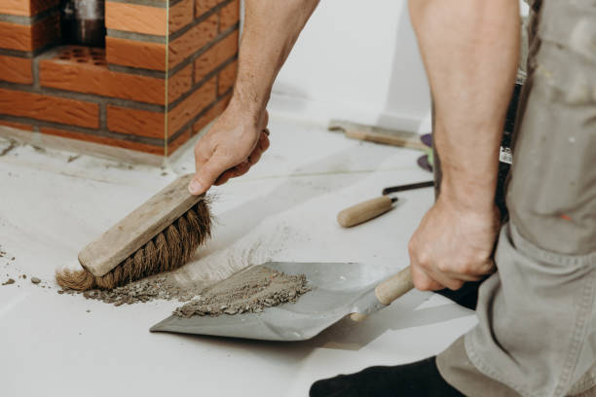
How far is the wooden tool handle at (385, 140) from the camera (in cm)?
219.9
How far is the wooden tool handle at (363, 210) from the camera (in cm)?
174.4
